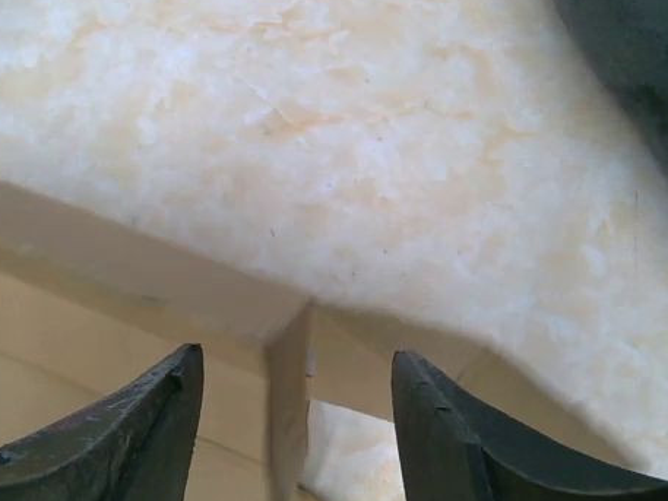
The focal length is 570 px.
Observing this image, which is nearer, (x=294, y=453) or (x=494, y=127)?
(x=294, y=453)

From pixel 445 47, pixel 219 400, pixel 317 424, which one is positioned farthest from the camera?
pixel 445 47

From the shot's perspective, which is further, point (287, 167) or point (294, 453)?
point (287, 167)

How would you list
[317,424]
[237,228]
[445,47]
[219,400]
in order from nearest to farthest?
[219,400] < [317,424] < [237,228] < [445,47]

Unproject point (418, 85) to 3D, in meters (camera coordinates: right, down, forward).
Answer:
(0.066, -0.129, 0.461)

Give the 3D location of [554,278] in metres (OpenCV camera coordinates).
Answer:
(0.156, 0.020, 0.412)

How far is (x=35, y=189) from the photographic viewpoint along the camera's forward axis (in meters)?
0.438

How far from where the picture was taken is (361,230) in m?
0.425

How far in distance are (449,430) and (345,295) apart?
316 mm

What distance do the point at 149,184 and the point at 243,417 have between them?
19.8 centimetres

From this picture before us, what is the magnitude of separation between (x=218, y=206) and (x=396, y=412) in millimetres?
318

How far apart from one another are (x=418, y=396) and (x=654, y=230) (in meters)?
0.376

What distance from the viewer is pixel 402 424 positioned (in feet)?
0.436

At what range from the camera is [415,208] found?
0.429 meters

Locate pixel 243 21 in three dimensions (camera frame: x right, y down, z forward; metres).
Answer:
(-0.075, -0.190, 0.483)

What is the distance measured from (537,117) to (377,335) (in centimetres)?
20.9

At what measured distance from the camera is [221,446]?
351 millimetres

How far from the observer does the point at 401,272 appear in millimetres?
415

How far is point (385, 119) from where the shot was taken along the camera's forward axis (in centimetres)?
45.3

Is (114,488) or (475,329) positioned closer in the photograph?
(114,488)

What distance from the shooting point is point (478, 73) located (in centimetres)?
46.4

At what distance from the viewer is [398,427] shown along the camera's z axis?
0.137 m

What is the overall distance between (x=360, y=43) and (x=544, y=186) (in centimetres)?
18.5
